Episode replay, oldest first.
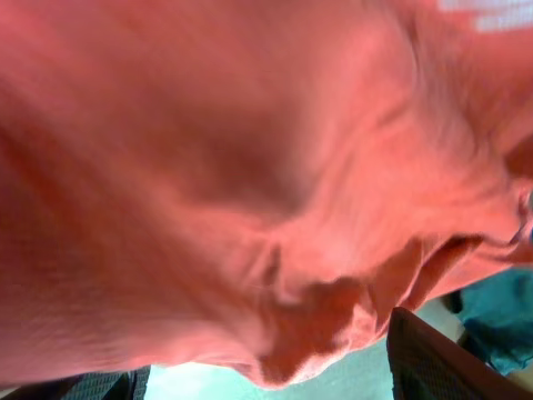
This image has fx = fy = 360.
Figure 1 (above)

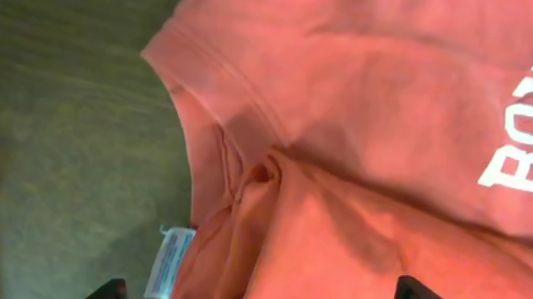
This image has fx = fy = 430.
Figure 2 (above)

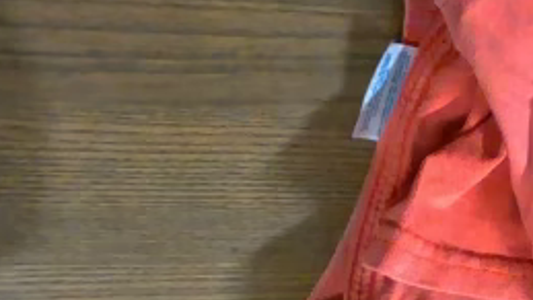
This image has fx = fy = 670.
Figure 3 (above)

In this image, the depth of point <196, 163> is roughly 22 cm.
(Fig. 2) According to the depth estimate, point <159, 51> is 20 cm from the camera.
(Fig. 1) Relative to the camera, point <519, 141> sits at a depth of 20 cm.
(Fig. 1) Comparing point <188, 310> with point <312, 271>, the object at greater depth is point <312, 271>.
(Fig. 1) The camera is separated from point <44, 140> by 7 cm.
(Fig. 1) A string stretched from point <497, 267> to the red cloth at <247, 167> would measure 20 cm.
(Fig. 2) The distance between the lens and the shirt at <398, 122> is 20 cm.
